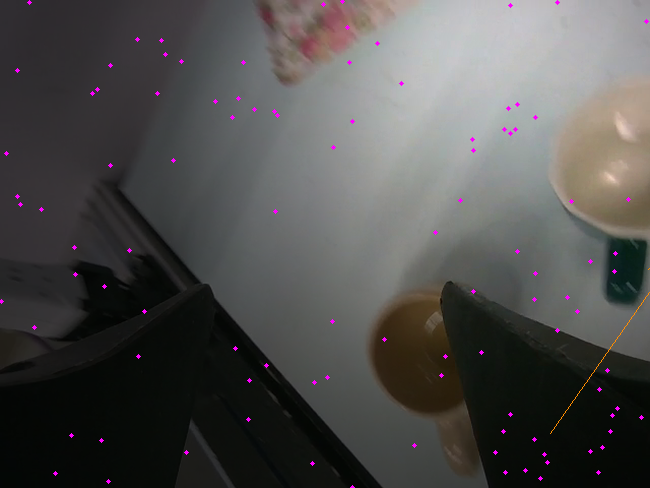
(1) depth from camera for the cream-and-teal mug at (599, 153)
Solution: 222 mm
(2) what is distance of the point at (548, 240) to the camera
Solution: 314 mm
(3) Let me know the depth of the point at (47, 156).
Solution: 617 mm
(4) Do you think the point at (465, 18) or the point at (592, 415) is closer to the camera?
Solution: the point at (592, 415)
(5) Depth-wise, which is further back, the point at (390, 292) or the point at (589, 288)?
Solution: the point at (390, 292)
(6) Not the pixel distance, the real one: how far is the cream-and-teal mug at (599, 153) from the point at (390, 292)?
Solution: 209 mm
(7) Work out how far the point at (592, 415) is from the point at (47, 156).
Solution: 755 mm
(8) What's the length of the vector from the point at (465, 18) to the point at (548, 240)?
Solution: 222 mm
